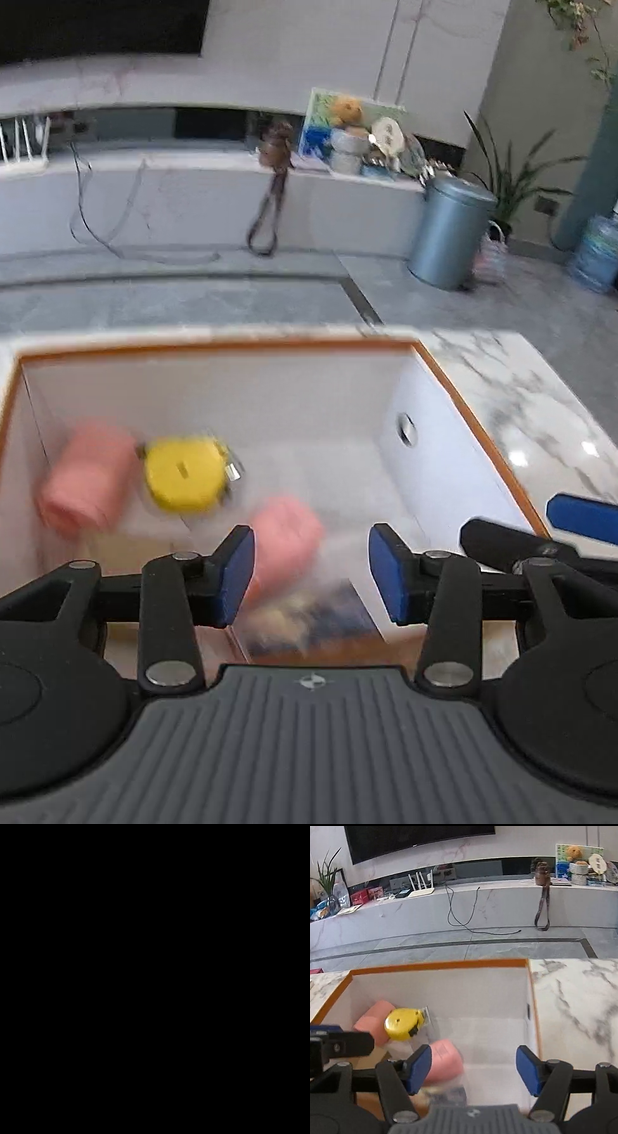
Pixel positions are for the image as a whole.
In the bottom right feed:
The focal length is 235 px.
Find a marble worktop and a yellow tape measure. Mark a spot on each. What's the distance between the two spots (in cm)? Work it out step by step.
Marble worktop: pixel (609, 1009), depth: about 36.9 cm
Yellow tape measure: pixel (402, 1024), depth: about 31.1 cm
Offset in the image plane: about 34.1 cm
Depth offset = 36.9 - 31.1 = 5.8 cm
Total distance = sqrt(offset in the image plane^2 + depth offset^2) = sqrt(34.1^2 + 5.8^2) = 34.6 cm
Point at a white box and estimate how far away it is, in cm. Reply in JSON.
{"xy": [447, 989], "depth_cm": 35.7}
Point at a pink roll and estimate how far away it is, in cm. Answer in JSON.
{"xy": [374, 1022], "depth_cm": 34.3}
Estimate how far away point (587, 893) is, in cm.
138.5
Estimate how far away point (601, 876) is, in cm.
138.1
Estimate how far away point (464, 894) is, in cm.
150.9
